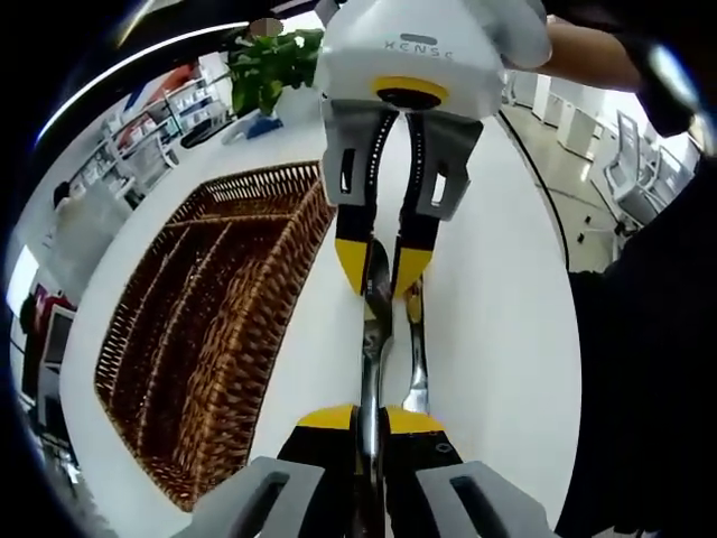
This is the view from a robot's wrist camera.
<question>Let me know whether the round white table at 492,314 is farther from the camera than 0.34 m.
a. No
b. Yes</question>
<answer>a.</answer>
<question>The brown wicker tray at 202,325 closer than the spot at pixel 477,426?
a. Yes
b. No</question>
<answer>b.</answer>
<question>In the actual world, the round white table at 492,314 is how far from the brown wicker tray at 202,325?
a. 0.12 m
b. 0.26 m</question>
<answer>b.</answer>
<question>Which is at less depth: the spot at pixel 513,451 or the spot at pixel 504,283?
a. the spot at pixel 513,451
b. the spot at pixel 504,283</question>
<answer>a.</answer>
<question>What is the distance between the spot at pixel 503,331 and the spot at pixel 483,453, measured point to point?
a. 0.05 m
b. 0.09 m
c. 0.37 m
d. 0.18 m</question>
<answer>b.</answer>
